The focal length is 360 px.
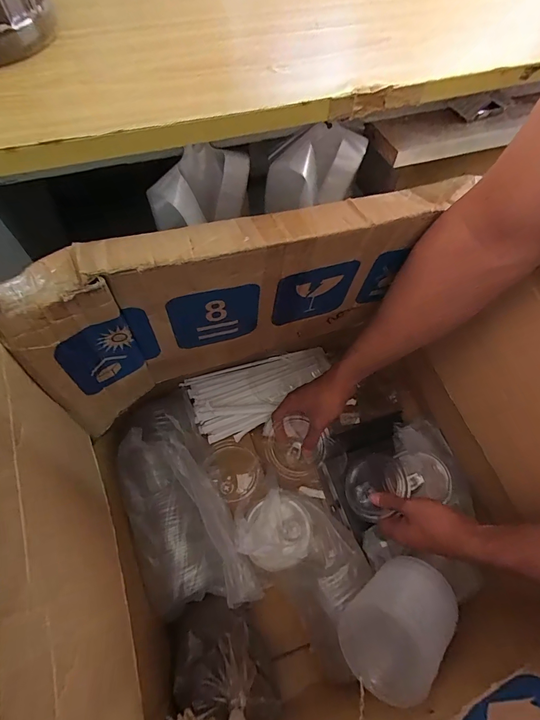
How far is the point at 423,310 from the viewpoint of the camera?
0.35 m

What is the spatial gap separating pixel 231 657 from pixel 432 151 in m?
0.56

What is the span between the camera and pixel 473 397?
1.512ft

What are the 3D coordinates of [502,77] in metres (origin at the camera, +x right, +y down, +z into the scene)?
(0.190, -0.231, 0.293)

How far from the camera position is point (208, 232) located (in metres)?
0.30

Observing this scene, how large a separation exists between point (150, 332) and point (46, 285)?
10.5 cm

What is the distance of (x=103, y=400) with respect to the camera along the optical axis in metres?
0.37

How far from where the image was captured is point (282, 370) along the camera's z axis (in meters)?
0.62

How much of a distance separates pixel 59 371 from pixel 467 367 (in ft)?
1.53

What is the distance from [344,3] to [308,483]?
71.6cm

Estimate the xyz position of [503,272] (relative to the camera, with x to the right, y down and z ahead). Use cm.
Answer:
(19.3, -7.2, 29.5)

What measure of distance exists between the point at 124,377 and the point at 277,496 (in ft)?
0.91

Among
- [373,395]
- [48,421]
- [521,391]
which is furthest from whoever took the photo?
[373,395]

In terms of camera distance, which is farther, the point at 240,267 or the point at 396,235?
the point at 396,235

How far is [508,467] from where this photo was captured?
424 mm

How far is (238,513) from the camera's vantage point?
20.92 inches

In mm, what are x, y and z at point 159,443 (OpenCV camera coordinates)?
(-156, 118, 506)

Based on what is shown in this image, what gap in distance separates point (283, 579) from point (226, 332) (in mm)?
329

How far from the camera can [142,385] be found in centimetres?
40.6

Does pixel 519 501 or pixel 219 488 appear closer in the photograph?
pixel 519 501

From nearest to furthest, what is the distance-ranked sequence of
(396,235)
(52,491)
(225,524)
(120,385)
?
(52,491) → (396,235) → (120,385) → (225,524)

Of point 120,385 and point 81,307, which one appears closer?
point 81,307

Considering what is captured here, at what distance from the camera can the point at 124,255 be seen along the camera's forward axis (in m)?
0.27
